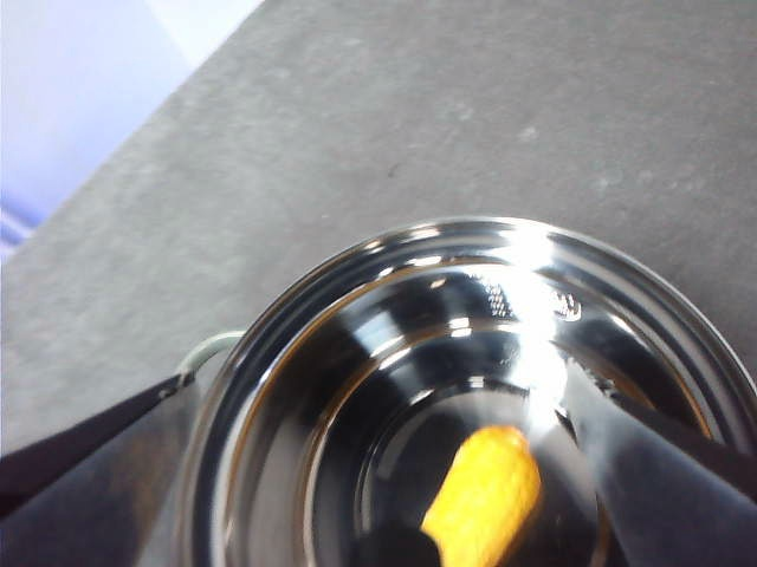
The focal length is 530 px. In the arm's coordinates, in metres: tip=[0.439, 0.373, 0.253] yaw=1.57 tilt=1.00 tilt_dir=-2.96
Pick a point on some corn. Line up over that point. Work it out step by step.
Corn: at (483, 496)
Going straight down, the gripper lands at: (464, 504)
Error right in the image: about 0.008 m
Error up in the image: about 0.003 m
Image right, in the arm's axes = (cos(yaw), sin(yaw)) = (cos(1.57), sin(1.57)) = (0.001, 1.000)
Image up, in the arm's axes = (-sin(yaw), cos(yaw)) = (-1.000, 0.001)
Move = error right * image right + error up * image up = 0.008 * (0.001, 1.000) + 0.003 * (-1.000, 0.001) = (-0.003, 0.008) m
Goal = tip + move = (0.439, 0.373) + (-0.003, 0.008) = (0.436, 0.381) m
Length of the move = sqrt((-0.003)^2 + 0.008^2) = 0.009 m
Lined up before the move (within 0.02 m)? 0.009 < 0.02, so yes
